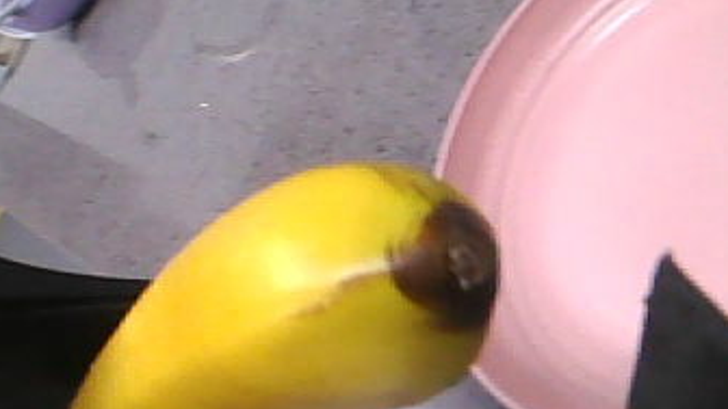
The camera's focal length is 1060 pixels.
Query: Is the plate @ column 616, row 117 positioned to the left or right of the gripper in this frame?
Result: right
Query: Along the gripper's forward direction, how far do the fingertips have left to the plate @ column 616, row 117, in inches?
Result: 10.1
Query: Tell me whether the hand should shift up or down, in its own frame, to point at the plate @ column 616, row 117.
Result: down
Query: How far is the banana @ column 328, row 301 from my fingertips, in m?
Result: 0.038
